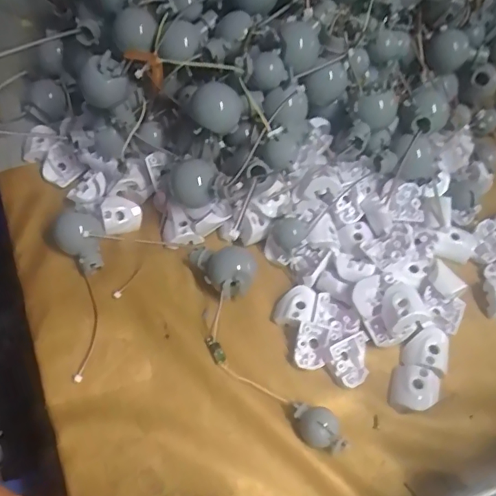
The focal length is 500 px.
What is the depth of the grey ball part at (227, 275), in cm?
38.0
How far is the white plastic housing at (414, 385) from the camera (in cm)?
34.3
